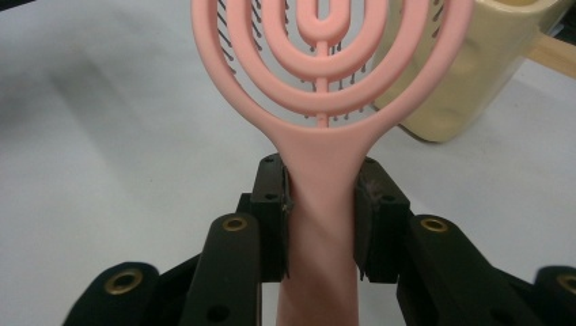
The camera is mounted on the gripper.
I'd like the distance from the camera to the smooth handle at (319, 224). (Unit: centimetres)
8.6
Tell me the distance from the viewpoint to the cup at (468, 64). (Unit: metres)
0.167
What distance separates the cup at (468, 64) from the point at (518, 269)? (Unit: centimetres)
12.8
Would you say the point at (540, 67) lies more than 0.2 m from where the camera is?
yes
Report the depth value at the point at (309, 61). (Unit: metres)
0.081
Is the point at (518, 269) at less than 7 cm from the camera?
no
